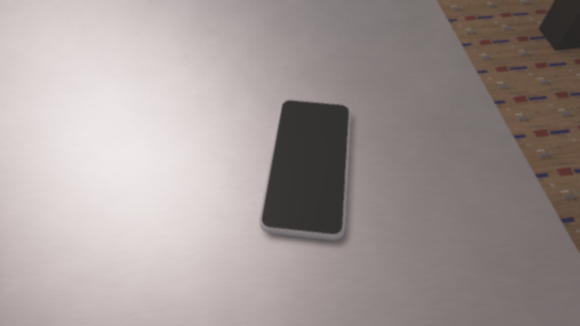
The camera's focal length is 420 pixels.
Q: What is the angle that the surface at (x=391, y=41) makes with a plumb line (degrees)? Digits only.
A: 90
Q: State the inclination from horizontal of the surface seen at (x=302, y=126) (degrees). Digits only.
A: 0
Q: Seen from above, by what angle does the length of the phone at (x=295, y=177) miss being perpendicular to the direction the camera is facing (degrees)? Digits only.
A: 83
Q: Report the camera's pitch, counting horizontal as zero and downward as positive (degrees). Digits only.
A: 55
